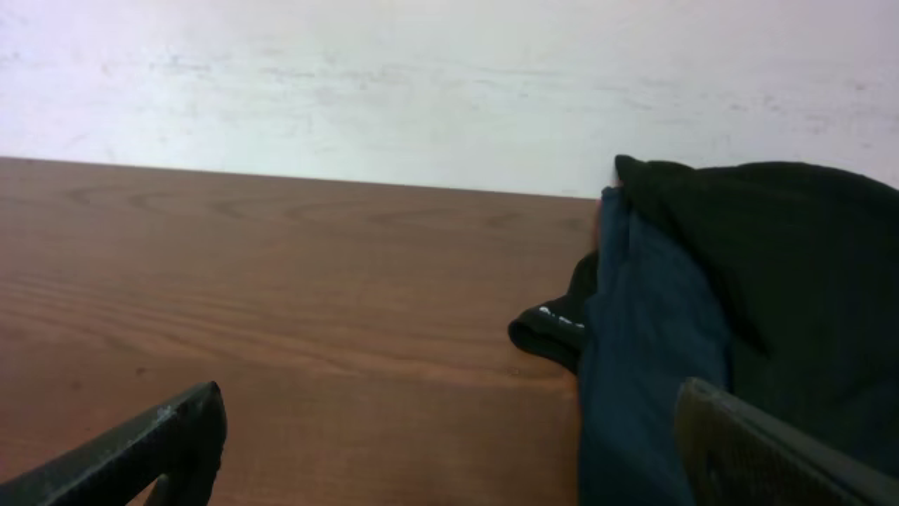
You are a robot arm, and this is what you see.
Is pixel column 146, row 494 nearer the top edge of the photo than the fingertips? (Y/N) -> N
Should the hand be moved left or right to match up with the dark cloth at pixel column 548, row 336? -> right
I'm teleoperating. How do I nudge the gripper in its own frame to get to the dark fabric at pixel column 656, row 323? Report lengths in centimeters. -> right: 14.2, down: 10.2, forward: 18.9
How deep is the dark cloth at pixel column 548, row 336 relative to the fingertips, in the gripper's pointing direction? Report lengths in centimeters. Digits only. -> 21.7
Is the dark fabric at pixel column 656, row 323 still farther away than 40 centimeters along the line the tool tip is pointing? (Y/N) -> N
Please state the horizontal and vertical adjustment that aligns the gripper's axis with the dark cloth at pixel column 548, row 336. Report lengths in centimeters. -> right: 7.7, down: 13.2
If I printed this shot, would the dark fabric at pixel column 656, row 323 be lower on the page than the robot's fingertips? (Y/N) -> N
